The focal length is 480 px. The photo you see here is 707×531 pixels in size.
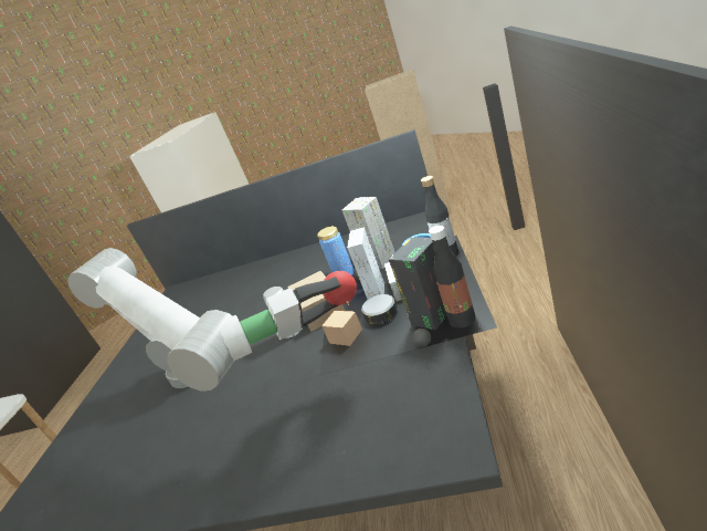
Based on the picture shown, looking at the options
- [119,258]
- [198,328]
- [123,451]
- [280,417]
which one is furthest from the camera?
[119,258]

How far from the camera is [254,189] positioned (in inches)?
64.90

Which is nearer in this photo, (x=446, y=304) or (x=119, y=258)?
(x=446, y=304)

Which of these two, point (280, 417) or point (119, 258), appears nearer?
point (280, 417)

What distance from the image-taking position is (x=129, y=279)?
3.565 feet

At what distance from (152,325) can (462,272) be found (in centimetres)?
63.4

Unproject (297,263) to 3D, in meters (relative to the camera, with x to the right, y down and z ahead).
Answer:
(-0.189, -0.006, 1.637)

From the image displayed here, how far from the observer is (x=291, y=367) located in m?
1.141

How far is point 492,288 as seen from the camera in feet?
7.353

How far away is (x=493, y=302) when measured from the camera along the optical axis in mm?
2146

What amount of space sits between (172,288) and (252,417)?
95.4cm

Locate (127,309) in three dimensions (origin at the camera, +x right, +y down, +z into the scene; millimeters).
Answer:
(-477, 92, 1022)

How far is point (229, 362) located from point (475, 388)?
0.455 meters

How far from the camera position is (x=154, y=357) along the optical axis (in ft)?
3.938

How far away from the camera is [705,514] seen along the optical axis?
0.874 meters

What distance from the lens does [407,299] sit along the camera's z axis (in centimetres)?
107.9

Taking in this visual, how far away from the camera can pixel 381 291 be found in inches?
49.46

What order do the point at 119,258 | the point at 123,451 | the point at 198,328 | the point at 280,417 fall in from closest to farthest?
1. the point at 198,328
2. the point at 280,417
3. the point at 123,451
4. the point at 119,258

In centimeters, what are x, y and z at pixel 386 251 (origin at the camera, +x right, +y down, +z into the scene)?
(9.5, -4.0, 141.1)

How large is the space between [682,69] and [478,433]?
0.590 meters

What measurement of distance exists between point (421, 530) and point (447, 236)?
82.9 centimetres

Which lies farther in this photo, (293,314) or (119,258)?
(119,258)

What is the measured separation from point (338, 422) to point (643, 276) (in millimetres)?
615
